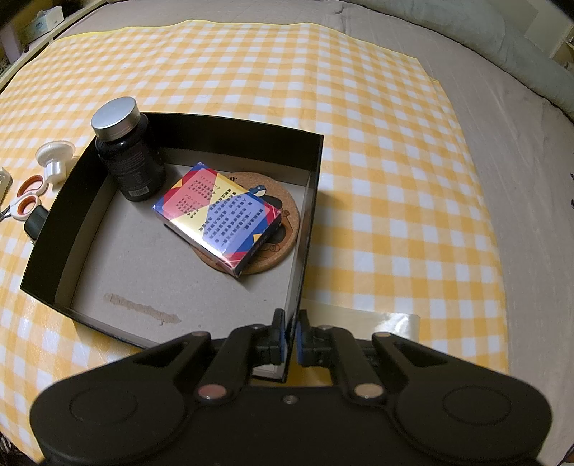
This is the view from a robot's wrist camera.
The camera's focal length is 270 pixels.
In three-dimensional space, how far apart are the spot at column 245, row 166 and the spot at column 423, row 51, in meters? 0.595 meters
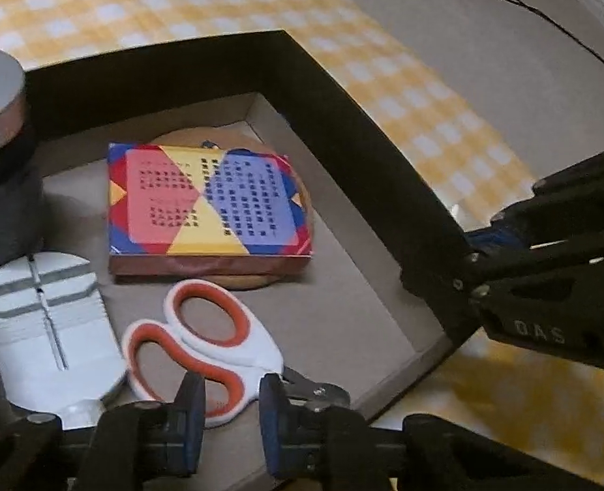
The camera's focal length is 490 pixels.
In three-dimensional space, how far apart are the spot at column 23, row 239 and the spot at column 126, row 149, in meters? 0.066 meters
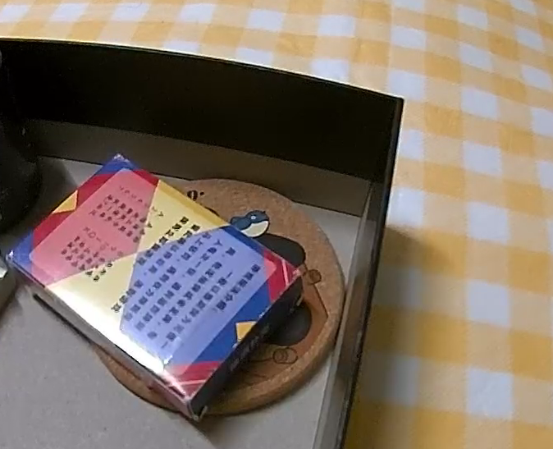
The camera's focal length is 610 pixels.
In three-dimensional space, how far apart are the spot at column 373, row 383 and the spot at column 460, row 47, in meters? 0.203 meters
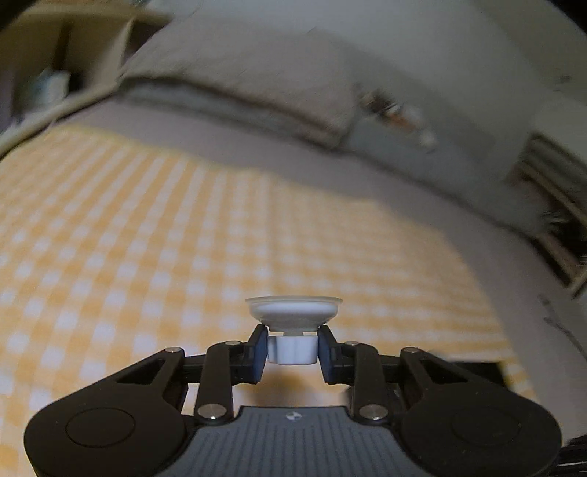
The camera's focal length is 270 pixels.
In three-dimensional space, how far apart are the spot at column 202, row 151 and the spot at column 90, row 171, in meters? 0.212 meters
